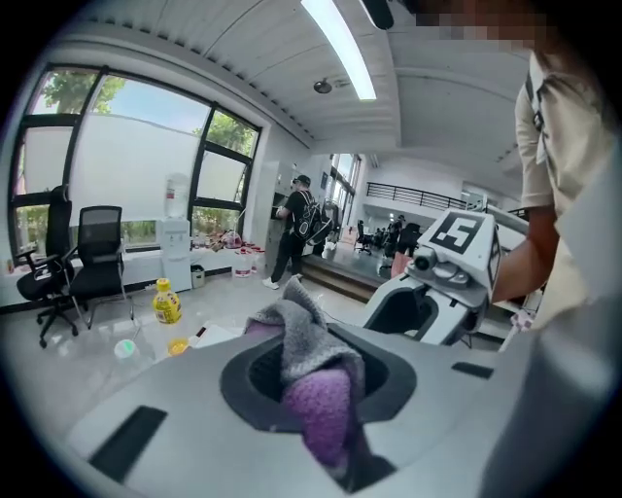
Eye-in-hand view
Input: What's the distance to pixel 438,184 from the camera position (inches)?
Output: That's 210.7 inches.
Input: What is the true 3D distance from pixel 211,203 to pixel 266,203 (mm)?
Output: It comes to 883 millimetres.
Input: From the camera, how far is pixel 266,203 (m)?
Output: Pixel 266,203 sits about 2.169 metres away.
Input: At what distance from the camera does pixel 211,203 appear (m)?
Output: About 1.960 metres from the camera.
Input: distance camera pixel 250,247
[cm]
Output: The depth is 215.0 centimetres.
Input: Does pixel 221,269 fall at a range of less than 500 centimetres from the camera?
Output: yes
